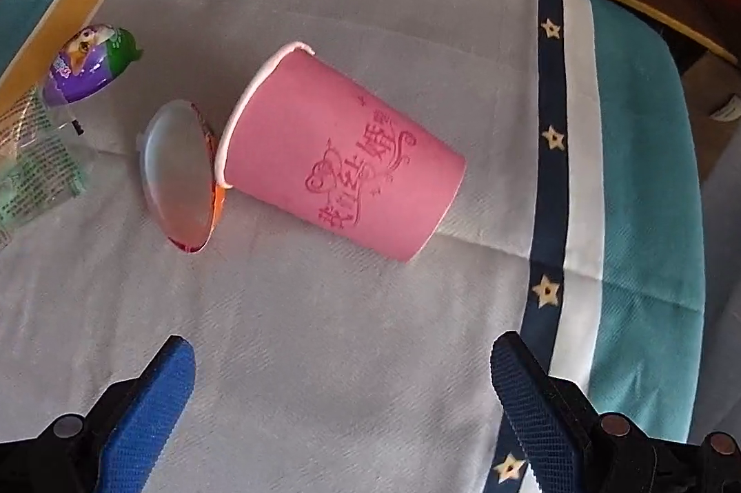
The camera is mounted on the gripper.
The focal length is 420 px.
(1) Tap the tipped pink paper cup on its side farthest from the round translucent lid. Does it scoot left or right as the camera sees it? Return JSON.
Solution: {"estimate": "left"}
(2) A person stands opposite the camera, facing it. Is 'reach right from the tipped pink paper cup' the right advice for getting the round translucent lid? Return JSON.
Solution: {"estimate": "yes"}
